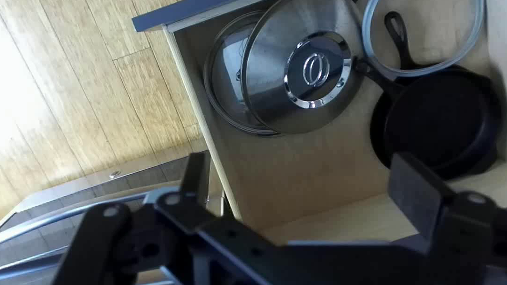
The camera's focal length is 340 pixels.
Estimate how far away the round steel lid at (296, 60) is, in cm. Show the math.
Physical size ~ 20.5 cm
Edges: (243, 60), (353, 60)
Apparent size = 353 - 243 = 110 px
Distance from the camera = focal length * physical size / apparent size = 340 * 20.5 / 110 = 63.4 cm
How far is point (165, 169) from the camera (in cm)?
118.7
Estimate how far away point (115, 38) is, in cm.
116.9
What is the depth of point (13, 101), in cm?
122.7
